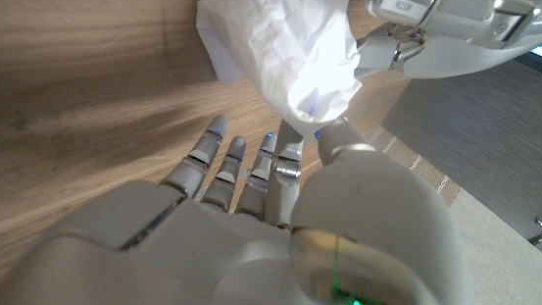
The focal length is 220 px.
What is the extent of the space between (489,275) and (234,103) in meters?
0.752

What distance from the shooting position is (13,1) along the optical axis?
9.8 centimetres

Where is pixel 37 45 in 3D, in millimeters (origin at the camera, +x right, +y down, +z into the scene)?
(-119, -50, 111)

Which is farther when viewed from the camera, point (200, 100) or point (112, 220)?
point (200, 100)

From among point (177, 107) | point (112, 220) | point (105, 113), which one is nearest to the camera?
point (112, 220)

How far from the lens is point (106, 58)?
5.23 inches

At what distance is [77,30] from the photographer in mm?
117

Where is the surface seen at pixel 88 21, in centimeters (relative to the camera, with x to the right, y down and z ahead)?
(-9.7, -6.5, 11.7)

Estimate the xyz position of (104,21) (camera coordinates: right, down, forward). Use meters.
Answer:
(-0.092, -0.067, 0.122)

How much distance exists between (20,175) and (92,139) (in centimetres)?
4.5

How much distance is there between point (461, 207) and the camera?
680 millimetres

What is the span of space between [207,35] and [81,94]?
88mm

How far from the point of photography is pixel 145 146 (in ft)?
0.620

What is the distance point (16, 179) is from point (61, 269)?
154 millimetres

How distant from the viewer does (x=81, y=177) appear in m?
0.169

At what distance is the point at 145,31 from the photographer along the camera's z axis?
0.138 m

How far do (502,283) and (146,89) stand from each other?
2.759 ft

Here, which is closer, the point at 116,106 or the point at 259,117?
the point at 116,106

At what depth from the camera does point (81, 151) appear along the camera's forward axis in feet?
0.514

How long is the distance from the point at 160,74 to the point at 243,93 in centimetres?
8.4

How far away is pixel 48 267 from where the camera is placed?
0.046 metres

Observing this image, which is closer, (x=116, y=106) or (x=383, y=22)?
(x=116, y=106)

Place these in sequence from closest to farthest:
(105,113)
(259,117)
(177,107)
(105,113) → (177,107) → (259,117)
